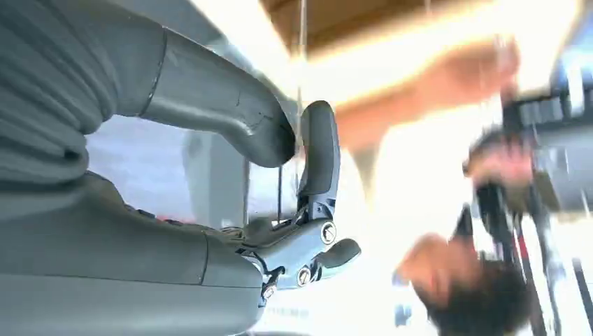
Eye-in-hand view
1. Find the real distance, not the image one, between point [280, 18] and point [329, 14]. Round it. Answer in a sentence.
The segment joining point [280, 18] and point [329, 14] has a length of 0.04 metres.
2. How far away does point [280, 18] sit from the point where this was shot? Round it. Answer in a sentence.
The estimated depth of point [280, 18] from the camera is 0.21 metres.
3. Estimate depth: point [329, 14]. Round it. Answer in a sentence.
Looking through the camera, point [329, 14] is about 0.22 metres away.
